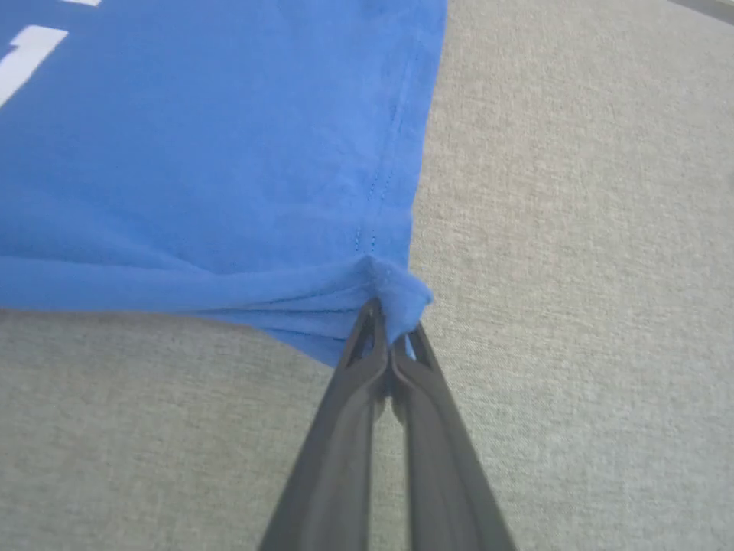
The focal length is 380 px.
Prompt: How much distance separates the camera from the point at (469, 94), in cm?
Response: It's 18.5 centimeters away.

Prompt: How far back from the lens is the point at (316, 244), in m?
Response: 0.147 meters from the camera.

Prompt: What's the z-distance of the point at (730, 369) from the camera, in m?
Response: The point at (730, 369) sits about 0.157 meters away.

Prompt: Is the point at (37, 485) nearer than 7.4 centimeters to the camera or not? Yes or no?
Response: no

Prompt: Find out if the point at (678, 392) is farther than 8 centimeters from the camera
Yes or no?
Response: yes

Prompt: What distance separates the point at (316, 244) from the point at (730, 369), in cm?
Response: ~18.6 centimeters

